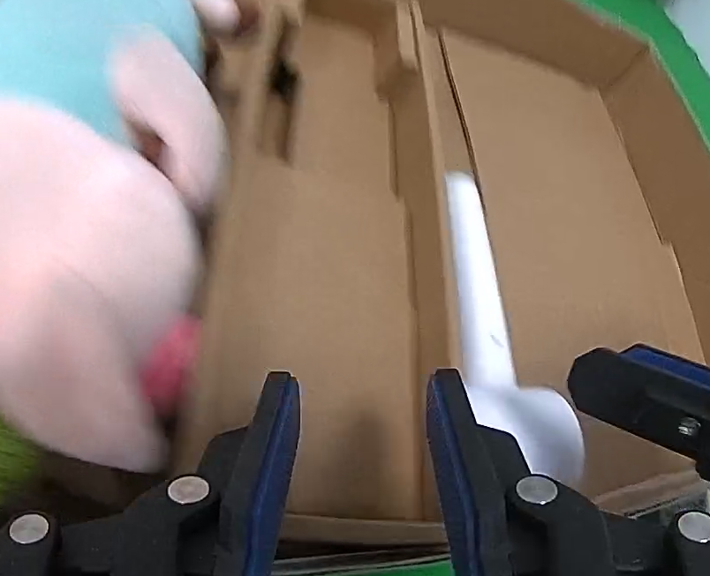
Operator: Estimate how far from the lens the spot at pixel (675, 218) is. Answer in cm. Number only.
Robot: 35.9
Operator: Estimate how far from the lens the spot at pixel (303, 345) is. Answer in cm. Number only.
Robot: 17.2
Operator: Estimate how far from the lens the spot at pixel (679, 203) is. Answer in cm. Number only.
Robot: 35.5
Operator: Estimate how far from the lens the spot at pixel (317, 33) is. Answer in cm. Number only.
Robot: 27.0
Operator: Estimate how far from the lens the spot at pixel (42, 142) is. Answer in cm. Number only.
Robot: 11.6
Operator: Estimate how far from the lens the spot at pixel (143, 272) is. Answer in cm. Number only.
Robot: 12.1
